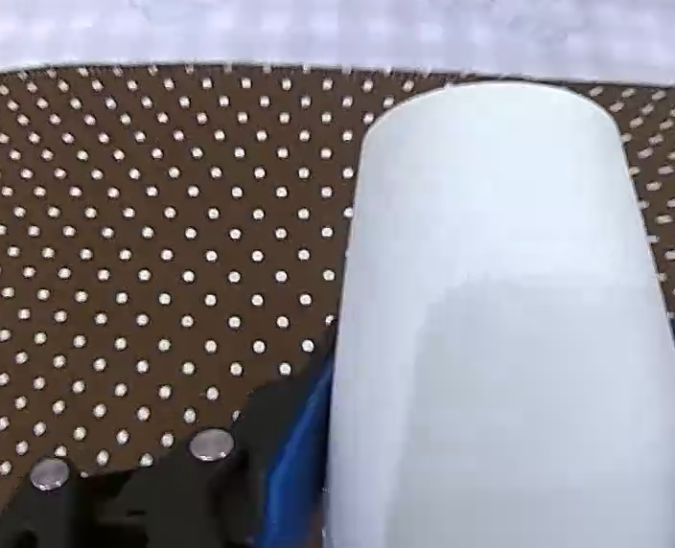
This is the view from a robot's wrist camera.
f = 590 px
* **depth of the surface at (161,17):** 0.244m
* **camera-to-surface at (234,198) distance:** 0.219m
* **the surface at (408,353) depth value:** 0.086m
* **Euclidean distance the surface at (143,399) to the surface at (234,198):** 0.080m
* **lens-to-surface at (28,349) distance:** 0.200m
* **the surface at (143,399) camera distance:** 0.197m
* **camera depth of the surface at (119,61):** 0.237m
